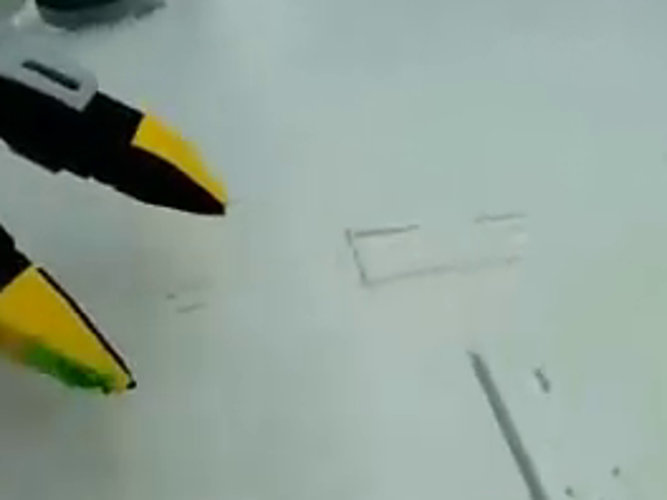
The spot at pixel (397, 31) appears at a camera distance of 48.2cm.
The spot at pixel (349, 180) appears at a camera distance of 29.8cm.
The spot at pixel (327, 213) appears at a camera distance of 27.6cm.
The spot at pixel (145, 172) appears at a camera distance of 19.8cm.
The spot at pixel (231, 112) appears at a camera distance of 35.2cm.
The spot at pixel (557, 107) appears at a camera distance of 38.7cm.
